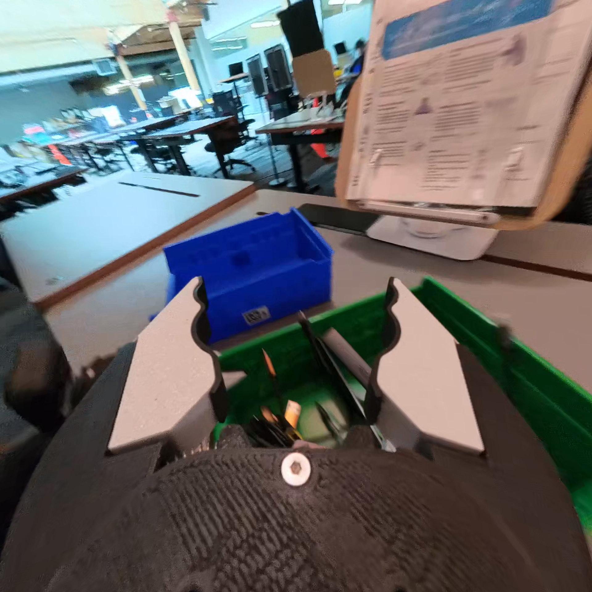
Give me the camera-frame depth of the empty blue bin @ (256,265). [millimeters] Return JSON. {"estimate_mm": 567}
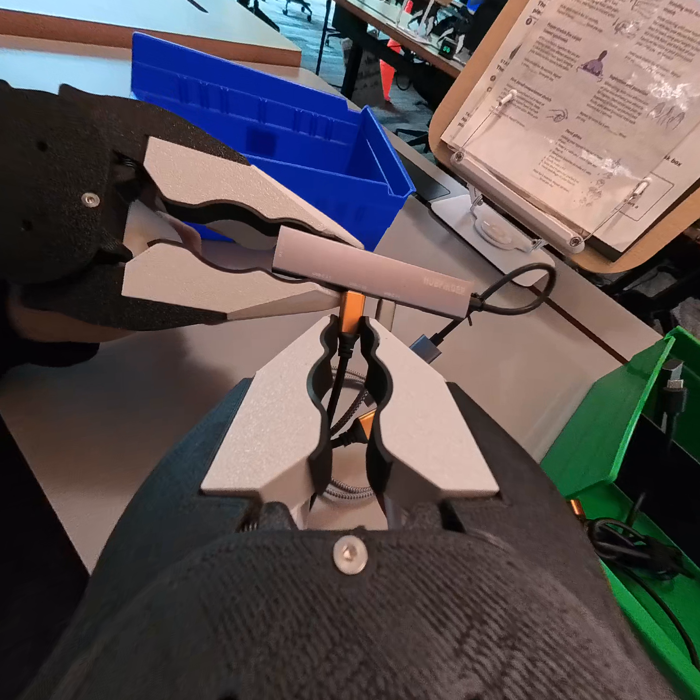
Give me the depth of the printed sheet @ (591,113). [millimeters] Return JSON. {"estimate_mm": 353}
